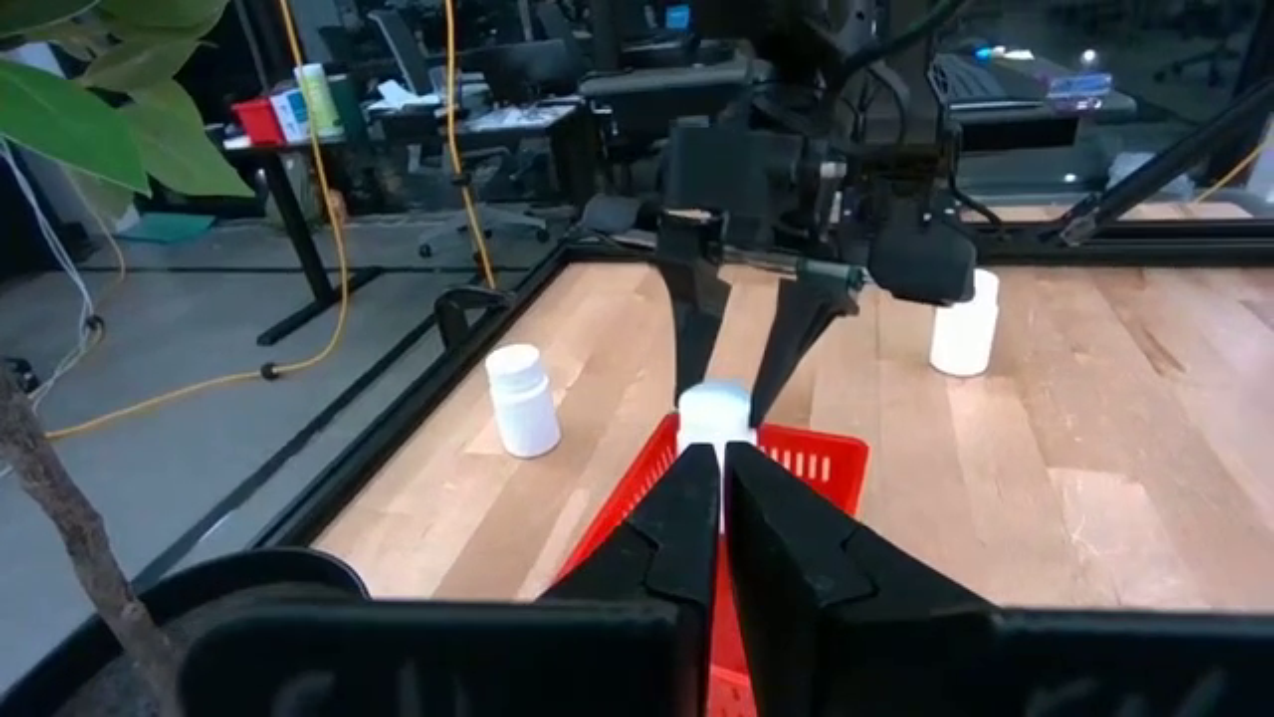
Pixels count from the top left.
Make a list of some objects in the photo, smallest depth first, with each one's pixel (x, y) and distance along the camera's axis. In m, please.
1. green leafy plant: [124, 122]; 0.110 m
2. black plant pot: [88, 674]; 0.237 m
3. red plastic basket: [835, 467]; 0.349 m
4. red container: [259, 120]; 2.242 m
5. black desk: [572, 136]; 2.282 m

